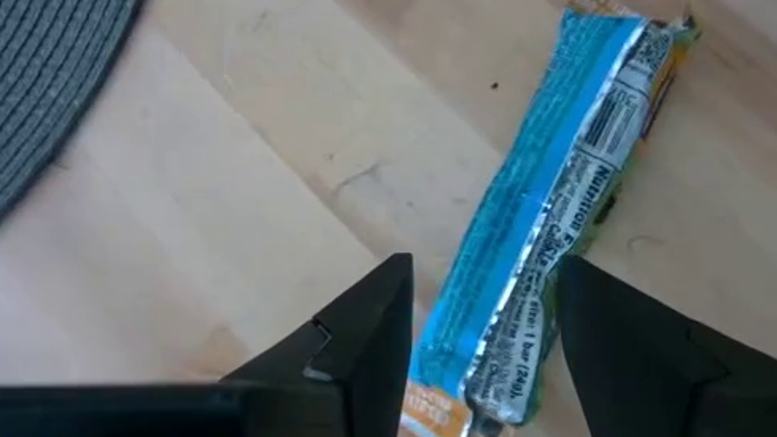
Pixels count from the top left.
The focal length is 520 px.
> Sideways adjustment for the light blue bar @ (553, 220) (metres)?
0.018 metres to the right
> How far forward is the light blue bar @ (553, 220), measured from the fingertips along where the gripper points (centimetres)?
1.8 centimetres
